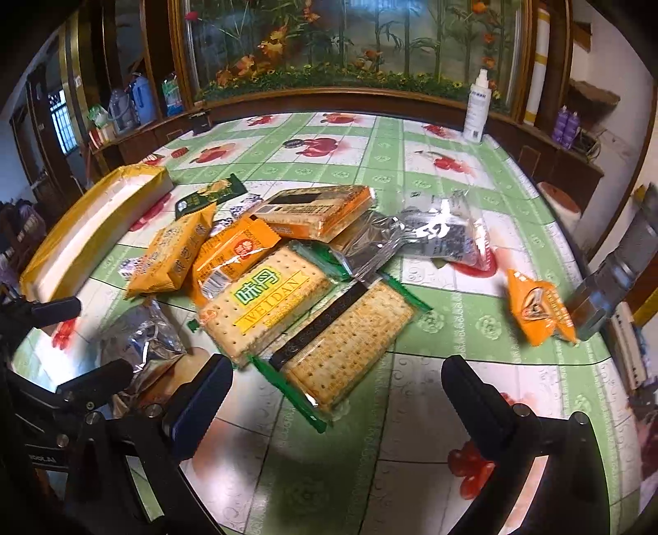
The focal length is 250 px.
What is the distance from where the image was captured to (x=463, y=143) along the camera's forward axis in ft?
1.36

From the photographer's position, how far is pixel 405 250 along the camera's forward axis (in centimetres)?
20.4

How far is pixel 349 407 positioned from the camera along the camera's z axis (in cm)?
13.5

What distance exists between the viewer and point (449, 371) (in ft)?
0.30

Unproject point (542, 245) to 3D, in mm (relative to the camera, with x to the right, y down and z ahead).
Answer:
(246, -46, 225)

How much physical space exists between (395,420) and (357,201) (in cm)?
14.5

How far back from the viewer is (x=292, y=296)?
0.533 ft

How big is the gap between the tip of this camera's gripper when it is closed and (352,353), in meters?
0.01

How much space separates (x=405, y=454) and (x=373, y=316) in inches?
3.39

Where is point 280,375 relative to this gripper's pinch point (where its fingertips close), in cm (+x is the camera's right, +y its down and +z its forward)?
(-3.2, 1.5, 0.4)

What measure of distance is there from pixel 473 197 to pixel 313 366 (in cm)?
28.4

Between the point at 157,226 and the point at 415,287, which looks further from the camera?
the point at 157,226

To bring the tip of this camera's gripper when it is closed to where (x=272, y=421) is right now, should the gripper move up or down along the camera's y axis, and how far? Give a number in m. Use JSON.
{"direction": "down", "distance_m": 0.044}

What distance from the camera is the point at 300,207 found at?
0.602ft

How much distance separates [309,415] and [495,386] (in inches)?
4.80

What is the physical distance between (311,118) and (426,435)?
60.4 cm

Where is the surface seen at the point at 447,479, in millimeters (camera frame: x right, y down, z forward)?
(64, 111, 102)

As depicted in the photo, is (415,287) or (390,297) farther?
(415,287)

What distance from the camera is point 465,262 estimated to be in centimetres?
19.1

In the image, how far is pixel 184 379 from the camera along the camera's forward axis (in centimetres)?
14.2

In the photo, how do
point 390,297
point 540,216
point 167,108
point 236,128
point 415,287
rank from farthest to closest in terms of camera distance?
point 167,108, point 236,128, point 540,216, point 415,287, point 390,297

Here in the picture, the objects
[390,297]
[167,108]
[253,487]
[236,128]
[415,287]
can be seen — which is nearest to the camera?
[253,487]

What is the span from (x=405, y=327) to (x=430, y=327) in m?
0.02

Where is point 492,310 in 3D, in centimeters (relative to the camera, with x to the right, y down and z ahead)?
(12.4, 2.1, 17.3)

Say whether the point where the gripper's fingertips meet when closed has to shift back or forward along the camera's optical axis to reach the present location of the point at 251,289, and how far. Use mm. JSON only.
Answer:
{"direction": "forward", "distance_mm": 35}

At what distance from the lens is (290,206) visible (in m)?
0.19

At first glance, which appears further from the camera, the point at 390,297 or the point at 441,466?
the point at 390,297
